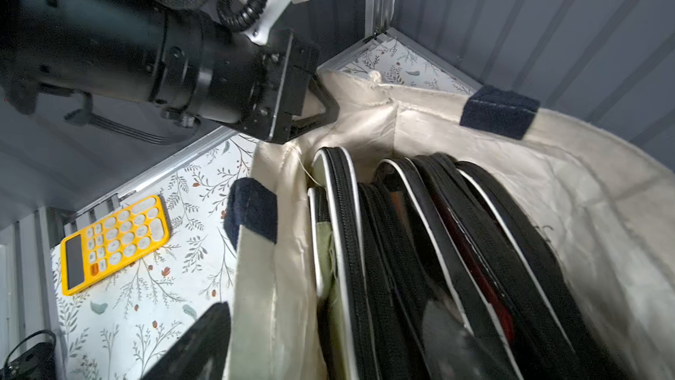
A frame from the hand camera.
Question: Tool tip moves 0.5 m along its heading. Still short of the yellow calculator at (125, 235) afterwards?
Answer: No

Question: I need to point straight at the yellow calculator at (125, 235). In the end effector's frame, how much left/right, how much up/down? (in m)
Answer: Left: 0.300 m and down: 0.170 m

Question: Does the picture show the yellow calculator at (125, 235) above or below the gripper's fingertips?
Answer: Above

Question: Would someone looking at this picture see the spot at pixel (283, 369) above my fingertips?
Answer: No

